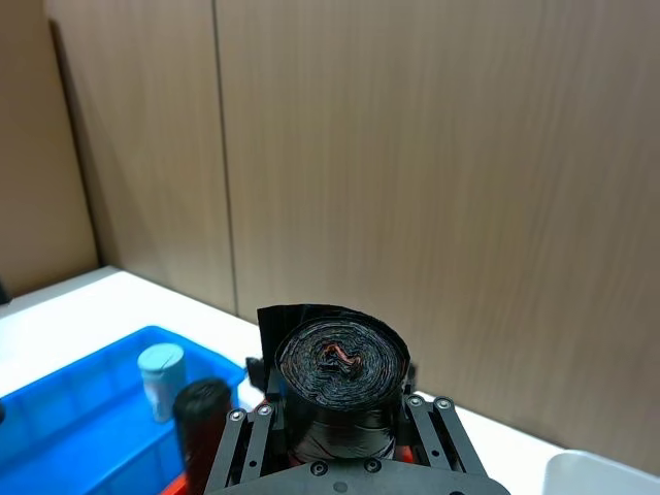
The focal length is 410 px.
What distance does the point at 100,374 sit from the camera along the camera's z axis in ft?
1.579

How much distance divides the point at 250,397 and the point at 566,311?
373 millimetres

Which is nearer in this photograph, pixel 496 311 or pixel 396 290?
pixel 496 311

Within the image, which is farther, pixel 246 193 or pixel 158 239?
pixel 158 239

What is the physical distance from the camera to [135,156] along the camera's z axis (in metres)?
0.706

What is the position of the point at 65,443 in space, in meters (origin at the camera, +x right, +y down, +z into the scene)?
(-0.287, 0.214, 0.440)

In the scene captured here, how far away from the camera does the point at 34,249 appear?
75.0cm

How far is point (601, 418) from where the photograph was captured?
42.2 cm

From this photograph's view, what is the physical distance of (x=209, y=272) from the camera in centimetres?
70.1

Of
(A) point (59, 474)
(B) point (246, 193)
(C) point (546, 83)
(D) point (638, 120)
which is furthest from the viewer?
(B) point (246, 193)

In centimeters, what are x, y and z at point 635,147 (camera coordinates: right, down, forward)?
(25.7, -8.4, 33.6)

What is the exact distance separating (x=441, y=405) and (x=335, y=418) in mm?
42

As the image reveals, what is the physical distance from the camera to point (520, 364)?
452mm

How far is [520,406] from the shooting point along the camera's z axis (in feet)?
1.537

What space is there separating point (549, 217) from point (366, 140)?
0.209 metres

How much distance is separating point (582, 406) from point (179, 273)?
2.109 ft

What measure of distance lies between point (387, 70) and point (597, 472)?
40.4cm

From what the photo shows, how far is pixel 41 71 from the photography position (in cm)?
70.2

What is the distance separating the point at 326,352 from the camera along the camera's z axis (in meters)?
0.133

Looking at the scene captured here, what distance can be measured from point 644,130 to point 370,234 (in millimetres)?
282

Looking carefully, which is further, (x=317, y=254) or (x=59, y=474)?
(x=317, y=254)

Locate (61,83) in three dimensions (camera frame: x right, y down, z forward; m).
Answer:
(-0.486, -0.301, 0.732)

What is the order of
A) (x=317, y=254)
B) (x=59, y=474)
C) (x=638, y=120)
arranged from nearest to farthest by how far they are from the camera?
(x=638, y=120), (x=59, y=474), (x=317, y=254)
